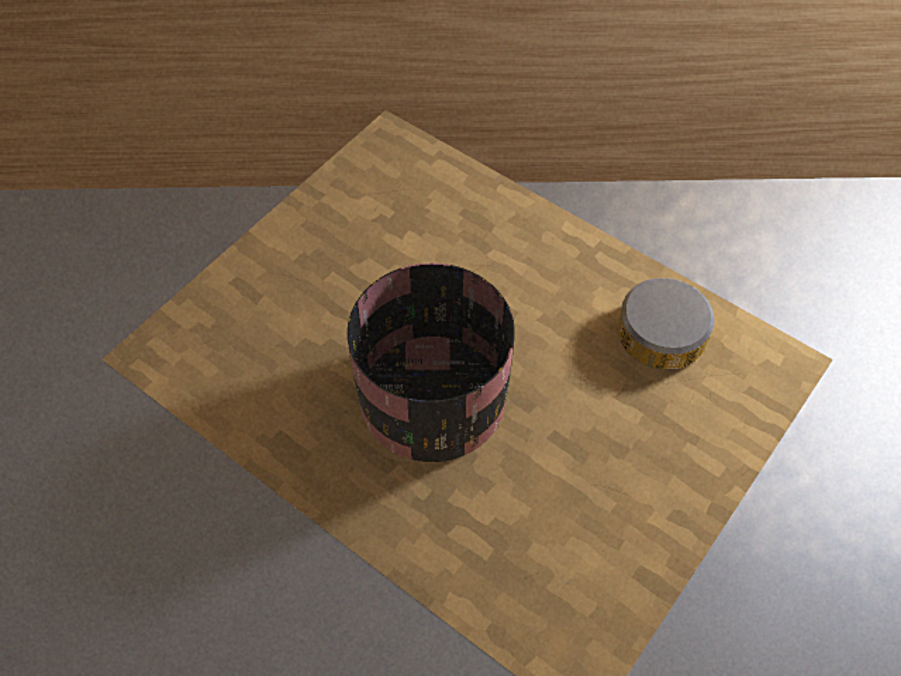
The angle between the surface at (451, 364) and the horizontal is 0°.
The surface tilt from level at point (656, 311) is 0°.
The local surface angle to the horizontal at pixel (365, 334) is 89°.
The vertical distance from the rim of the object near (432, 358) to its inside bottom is 107 mm.
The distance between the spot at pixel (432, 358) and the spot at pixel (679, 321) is 227 mm.
